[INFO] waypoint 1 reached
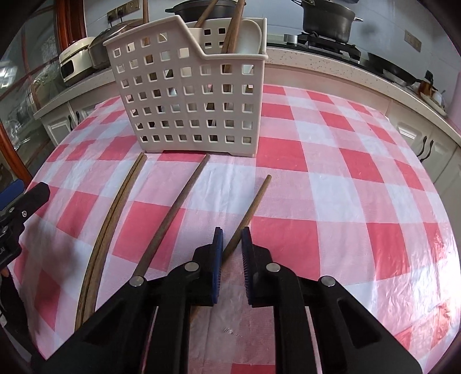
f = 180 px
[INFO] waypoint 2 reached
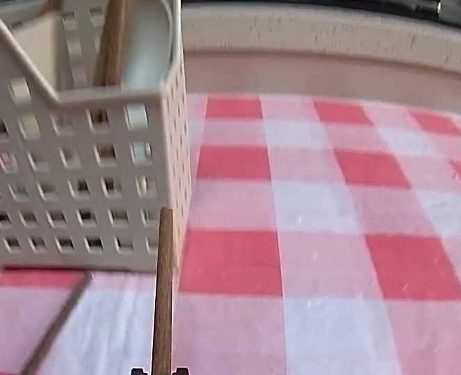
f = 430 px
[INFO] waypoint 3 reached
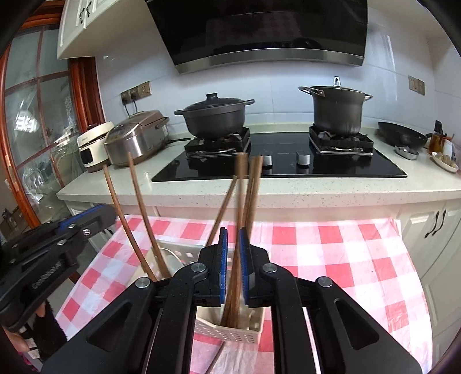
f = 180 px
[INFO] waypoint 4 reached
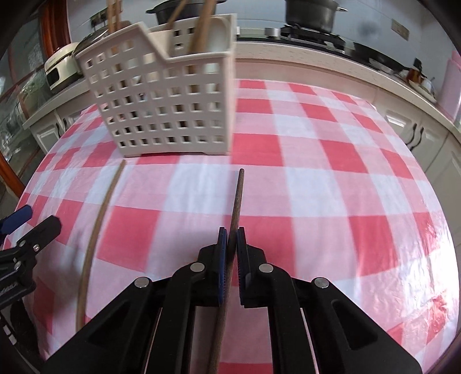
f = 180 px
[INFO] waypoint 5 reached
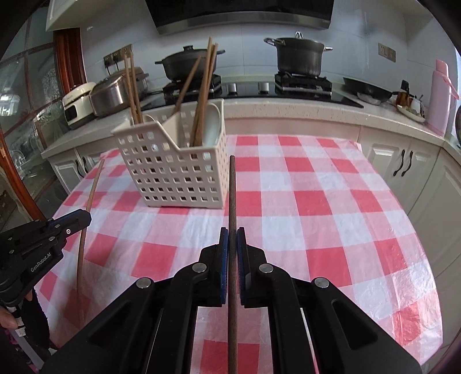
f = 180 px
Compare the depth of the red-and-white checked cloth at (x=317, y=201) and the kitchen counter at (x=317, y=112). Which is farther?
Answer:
That's the kitchen counter.
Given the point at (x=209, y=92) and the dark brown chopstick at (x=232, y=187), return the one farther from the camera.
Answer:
That's the point at (x=209, y=92).
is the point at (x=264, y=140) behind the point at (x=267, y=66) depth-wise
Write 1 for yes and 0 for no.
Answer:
0
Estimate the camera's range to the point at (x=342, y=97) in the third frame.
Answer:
41.8 centimetres, roughly.
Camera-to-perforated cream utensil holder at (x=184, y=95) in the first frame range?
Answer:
Somewhere near 13.9 centimetres.
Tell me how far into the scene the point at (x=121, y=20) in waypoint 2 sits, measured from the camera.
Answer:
20.8 centimetres from the camera.
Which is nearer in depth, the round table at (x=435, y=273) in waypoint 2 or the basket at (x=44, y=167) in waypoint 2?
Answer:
The basket is closer to the camera.
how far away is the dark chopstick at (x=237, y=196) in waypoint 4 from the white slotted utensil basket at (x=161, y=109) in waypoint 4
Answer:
Roughly 10.8 centimetres.
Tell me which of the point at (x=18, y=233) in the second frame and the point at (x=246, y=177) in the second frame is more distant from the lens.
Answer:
The point at (x=246, y=177) in the second frame is the farther one.
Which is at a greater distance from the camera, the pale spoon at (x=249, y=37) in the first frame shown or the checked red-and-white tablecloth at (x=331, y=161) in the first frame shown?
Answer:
The farther one is the checked red-and-white tablecloth.
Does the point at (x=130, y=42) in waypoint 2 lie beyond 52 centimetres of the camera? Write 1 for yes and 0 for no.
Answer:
0
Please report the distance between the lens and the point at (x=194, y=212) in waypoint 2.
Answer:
Roughly 28.5 centimetres.
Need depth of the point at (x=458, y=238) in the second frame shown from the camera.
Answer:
The camera is 26.9 centimetres from the point at (x=458, y=238) in the second frame shown.
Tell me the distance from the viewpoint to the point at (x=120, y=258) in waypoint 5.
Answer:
Approximately 21.1 centimetres.
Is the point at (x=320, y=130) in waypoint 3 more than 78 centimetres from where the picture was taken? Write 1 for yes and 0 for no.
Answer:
0
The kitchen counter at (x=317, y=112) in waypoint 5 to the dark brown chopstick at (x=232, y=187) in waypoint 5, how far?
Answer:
About 39.7 centimetres.
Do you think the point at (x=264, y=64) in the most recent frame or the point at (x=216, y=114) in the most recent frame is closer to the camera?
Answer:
The point at (x=216, y=114) in the most recent frame, by the look of it.
